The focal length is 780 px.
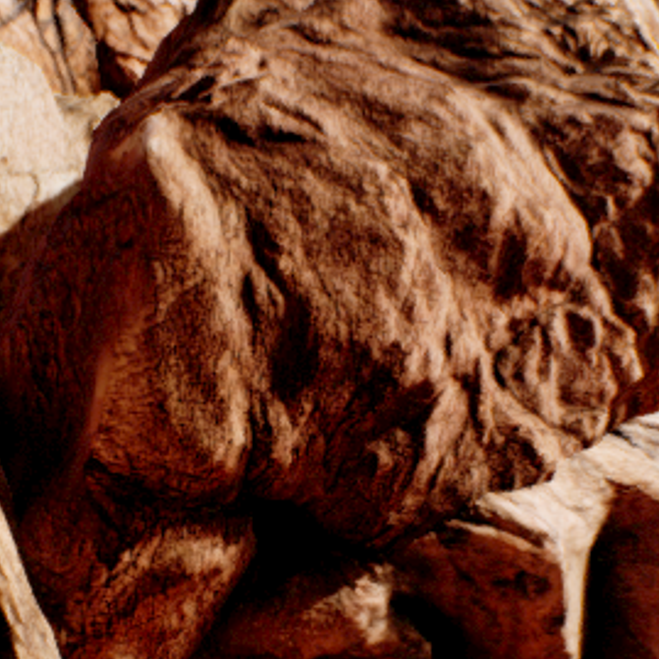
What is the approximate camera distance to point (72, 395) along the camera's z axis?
44.3 ft

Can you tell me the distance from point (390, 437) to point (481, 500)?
6.97 feet

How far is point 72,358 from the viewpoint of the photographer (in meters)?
13.7

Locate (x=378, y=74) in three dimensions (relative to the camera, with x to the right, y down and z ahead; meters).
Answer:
(0.80, -4.67, 16.37)

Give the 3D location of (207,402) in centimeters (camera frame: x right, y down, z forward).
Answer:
(-195, 119, 1207)

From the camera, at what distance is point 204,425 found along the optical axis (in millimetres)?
11897

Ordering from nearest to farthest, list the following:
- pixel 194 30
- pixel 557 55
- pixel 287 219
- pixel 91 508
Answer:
pixel 91 508 → pixel 287 219 → pixel 557 55 → pixel 194 30

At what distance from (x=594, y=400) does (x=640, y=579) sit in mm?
3696

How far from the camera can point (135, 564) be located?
11.6 m

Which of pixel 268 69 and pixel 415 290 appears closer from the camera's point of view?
pixel 415 290

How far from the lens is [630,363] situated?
16.6 m

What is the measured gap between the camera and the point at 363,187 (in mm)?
14170

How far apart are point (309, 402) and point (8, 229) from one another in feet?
46.8

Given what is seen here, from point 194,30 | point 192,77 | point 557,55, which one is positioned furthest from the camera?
point 194,30

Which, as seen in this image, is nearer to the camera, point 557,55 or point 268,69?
point 268,69

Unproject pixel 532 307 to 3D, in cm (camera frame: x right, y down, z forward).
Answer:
(371, -26, 1560)

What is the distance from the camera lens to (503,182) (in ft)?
50.1

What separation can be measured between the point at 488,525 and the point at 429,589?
1607 mm

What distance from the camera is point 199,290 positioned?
1243 centimetres

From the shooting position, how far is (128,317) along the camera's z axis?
12335 millimetres

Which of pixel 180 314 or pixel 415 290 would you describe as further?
pixel 415 290

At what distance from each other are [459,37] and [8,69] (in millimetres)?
12795

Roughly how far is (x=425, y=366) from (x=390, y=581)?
12.6 ft
